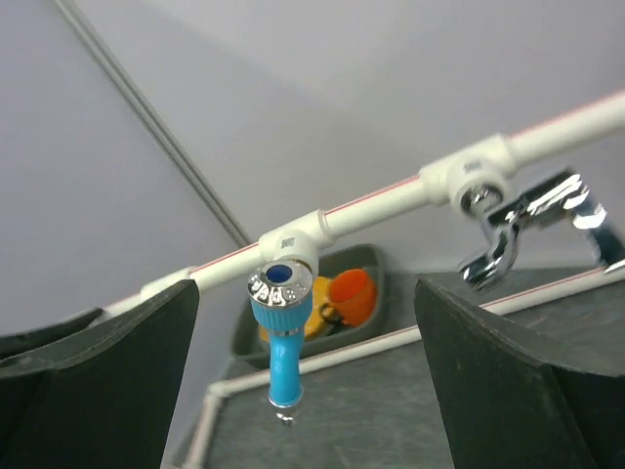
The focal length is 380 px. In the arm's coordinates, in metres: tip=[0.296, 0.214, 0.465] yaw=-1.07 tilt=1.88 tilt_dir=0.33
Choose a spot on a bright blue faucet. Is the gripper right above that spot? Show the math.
Bright blue faucet: at (280, 285)
Spot straight below the gripper: below the picture
Offset right in the picture ≈ -0.032 m
Offset up in the picture ≈ 0.054 m
Picture right, in the arm's axes = (cos(yaw), sin(yaw)) = (cos(-1.07), sin(-1.07)) = (0.480, -0.877)
Picture up, in the arm's axes = (-sin(yaw), cos(yaw)) = (0.877, 0.480)
Move = offset right × picture right + offset up × picture up = -0.032 × (0.480, -0.877) + 0.054 × (0.877, 0.480) = (0.032, 0.054) m
New position = tip + move = (0.296, 0.214) + (0.032, 0.054) = (0.328, 0.268) m
Length of the move = √(0.032² + 0.054²) = 0.063 m
Lined up (within 0.02 m)? 0.063 ≥ 0.02, so no
